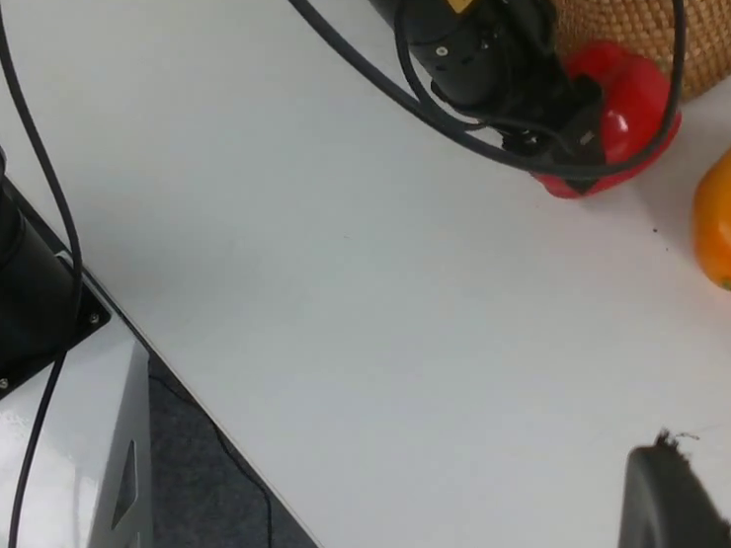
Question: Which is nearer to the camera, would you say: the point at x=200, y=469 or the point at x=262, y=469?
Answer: I'd say the point at x=262, y=469.

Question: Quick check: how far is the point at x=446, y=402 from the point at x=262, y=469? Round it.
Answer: They're about 11 cm apart.

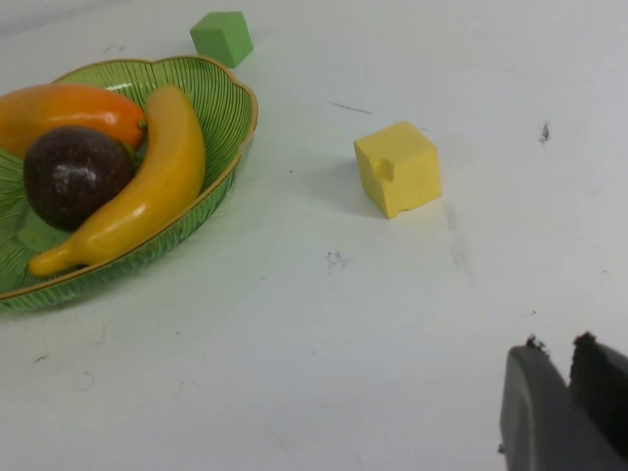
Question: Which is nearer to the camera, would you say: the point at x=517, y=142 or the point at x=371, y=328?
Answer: I'd say the point at x=371, y=328.

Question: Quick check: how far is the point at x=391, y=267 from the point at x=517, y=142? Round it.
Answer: They're about 12 cm apart.

